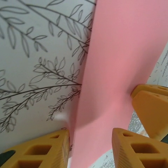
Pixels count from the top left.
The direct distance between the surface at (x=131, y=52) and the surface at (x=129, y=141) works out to 6.6 cm.
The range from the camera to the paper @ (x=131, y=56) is 10.8 cm.
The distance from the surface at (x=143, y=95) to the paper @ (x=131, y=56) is 3.5 cm.
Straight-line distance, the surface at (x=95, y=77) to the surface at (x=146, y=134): 23.0 cm.
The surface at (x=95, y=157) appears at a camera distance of 14.7 cm.
